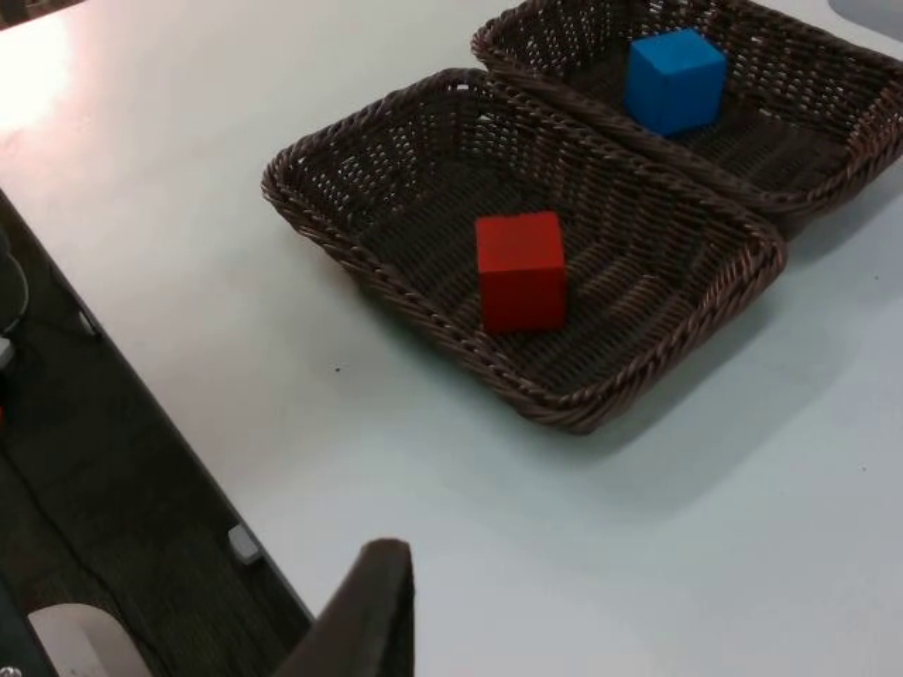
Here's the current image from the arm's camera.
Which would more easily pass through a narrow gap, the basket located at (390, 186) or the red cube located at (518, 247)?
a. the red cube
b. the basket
a
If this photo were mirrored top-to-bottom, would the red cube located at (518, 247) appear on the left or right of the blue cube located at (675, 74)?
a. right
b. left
b
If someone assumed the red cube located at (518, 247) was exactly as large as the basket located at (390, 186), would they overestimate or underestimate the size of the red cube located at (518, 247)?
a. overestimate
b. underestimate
a
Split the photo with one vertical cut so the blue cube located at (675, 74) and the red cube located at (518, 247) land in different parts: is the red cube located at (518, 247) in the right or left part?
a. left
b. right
a
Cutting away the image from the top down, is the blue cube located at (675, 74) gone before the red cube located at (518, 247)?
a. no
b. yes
b
